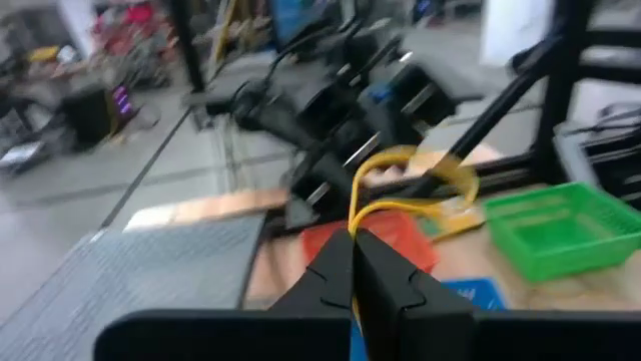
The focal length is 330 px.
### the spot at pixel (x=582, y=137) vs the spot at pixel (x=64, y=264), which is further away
The spot at pixel (x=582, y=137).

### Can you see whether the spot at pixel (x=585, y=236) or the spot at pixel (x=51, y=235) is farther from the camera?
The spot at pixel (x=51, y=235).

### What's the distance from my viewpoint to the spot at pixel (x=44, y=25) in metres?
3.84 metres.

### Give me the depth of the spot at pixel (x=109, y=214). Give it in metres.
2.42 metres.

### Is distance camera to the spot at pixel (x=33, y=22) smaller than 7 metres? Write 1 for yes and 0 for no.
1

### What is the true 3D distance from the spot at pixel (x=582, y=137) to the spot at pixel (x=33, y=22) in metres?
5.31 metres.

